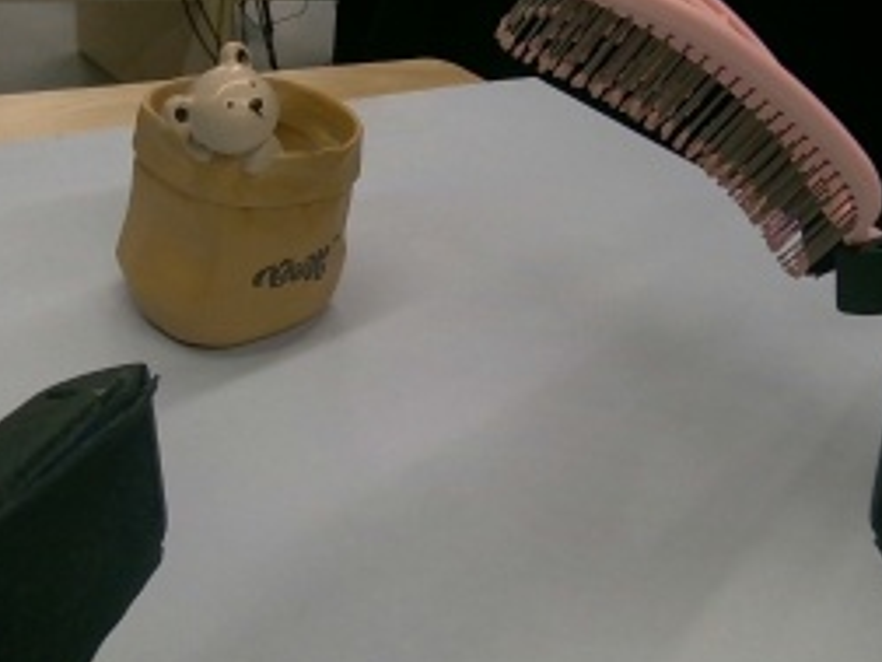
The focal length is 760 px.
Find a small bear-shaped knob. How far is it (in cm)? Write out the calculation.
Position in the image: (222, 113)
Endpoints: (198, 81), (272, 155)
Apparent size = sqrt((272 - 198)^2 + (155 - 81)^2) = 105 px
Actual size ≈ 3.0 cm
Distance from the camera = focal length * actual size / apparent size = 760 * 3.0 / 105 = 21.7 cm
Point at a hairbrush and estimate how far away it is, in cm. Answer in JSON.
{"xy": [621, 26], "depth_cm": 19.0}
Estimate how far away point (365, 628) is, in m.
0.21
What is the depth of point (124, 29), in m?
1.79
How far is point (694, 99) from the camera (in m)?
0.20
